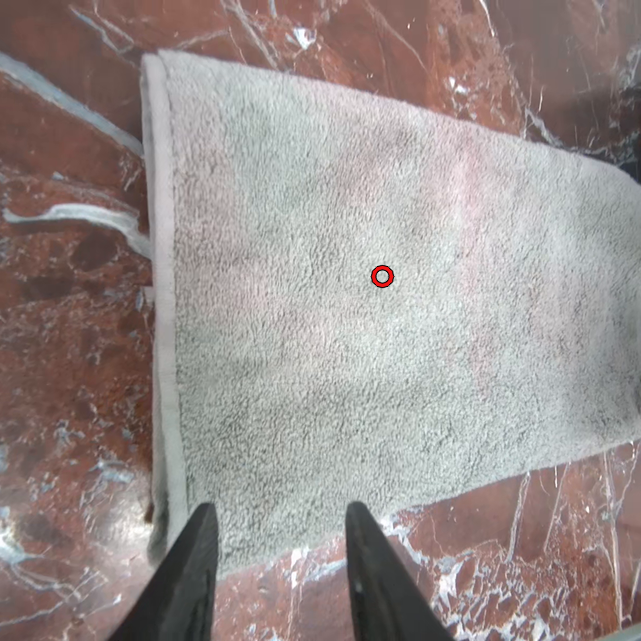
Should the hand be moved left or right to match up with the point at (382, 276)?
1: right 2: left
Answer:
1
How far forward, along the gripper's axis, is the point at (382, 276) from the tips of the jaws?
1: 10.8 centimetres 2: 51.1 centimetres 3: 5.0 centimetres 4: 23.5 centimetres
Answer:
1
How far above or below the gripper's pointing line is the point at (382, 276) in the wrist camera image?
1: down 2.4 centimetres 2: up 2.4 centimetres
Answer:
2
